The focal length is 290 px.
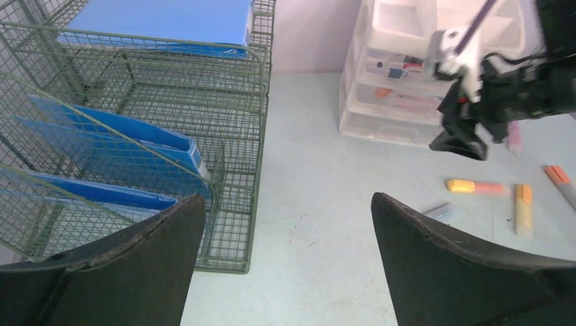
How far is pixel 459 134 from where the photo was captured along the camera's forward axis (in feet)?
1.104

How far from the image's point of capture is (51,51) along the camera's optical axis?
1.707ft

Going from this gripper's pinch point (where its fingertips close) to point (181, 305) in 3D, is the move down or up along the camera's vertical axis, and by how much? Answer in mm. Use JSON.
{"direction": "down", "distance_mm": 39}

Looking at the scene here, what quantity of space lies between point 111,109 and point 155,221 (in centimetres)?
58.9

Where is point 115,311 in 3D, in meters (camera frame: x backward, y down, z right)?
(-0.074, 0.037, -0.044)

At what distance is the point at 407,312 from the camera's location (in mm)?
104

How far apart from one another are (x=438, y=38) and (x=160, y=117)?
50.7cm

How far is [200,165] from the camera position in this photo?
15.10 inches

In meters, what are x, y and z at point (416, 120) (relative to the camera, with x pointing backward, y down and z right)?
(-0.551, -0.083, 0.241)

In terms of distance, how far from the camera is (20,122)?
1.258 feet

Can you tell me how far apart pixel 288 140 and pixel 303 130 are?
0.046 metres

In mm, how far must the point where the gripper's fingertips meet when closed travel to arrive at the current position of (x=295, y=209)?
343

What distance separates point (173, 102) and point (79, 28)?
26.7cm

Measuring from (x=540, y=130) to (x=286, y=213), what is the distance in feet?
2.098

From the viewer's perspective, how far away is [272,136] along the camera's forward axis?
0.584 meters

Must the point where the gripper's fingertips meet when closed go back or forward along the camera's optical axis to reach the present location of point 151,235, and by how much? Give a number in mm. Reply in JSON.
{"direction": "back", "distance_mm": 57}

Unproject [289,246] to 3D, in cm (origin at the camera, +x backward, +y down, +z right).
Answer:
(-44.7, 12.6, -0.1)

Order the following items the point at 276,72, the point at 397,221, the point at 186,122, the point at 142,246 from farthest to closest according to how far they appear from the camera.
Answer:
the point at 276,72
the point at 186,122
the point at 397,221
the point at 142,246

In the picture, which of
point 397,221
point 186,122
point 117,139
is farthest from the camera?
point 186,122

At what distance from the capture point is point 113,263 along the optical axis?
0.239 feet

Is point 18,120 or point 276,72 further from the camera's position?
point 276,72

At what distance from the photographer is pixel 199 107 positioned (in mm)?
606

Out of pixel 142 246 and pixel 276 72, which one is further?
pixel 276 72

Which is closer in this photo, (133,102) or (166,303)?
(166,303)

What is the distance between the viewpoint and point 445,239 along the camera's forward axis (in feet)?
0.278

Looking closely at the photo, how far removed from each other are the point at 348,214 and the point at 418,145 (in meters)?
0.237

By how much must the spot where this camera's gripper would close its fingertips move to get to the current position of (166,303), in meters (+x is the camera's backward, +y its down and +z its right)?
(0.046, 0.032, -0.042)
